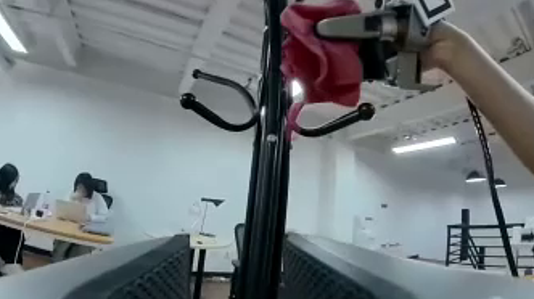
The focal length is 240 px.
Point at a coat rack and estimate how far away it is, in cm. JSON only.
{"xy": [271, 147], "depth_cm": 30.8}
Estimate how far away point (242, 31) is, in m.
2.537
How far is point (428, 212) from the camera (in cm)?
464.2
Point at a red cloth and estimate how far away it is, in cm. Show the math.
Pixel: (328, 66)
Opposite edges: (282, 65), (361, 65)
Size in the image = 361 − 282 = 79 px
Physical size ≈ 10.6 cm
Depth = focal length × physical size ÷ size in the image = 240 × 10.6 ÷ 79 = 32.2 cm
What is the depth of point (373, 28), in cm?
27.3
